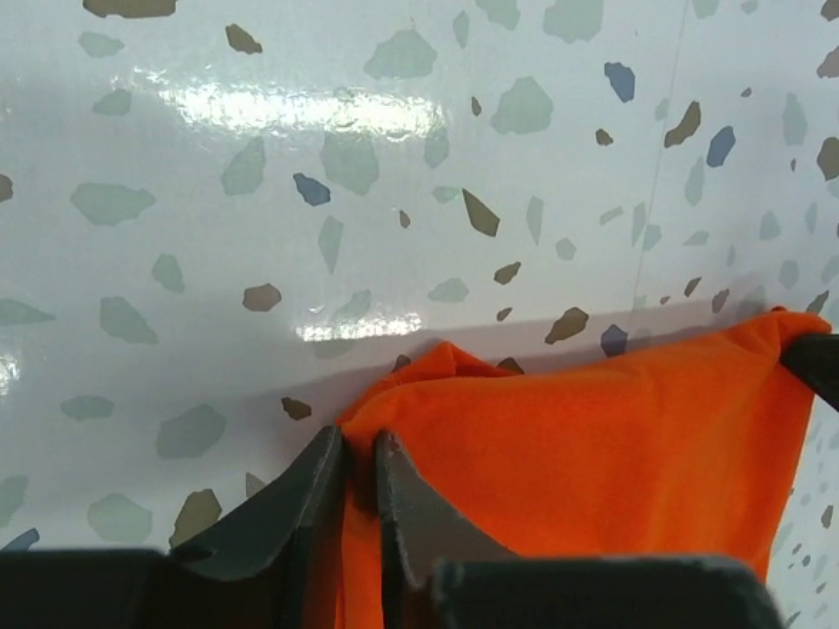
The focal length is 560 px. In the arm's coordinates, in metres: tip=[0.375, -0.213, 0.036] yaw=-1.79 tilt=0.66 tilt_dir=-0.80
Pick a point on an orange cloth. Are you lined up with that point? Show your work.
Orange cloth: at (662, 449)
Going straight down, the gripper lands at: (330, 404)
Gap right in the image ≈ 0.108 m
Gap up in the image ≈ -0.022 m
Image right, in the arm's axes = (cos(yaw), sin(yaw)) = (cos(-1.79), sin(-1.79)) = (-0.217, -0.976)
Image up, in the arm's axes = (-sin(yaw), cos(yaw)) = (0.976, -0.217)
Move = gap right * image right + gap up * image up = 0.108 * (-0.217, -0.976) + (-0.022) * (0.976, -0.217) = (-0.045, -0.101) m
Target = tip + move = (0.375, -0.213) + (-0.045, -0.101) = (0.330, -0.314) m
Distance to move = sqrt((-0.045)^2 + (-0.101)^2) = 0.111 m
Lined up (within 0.02 m)? 0.111 >= 0.02, so no
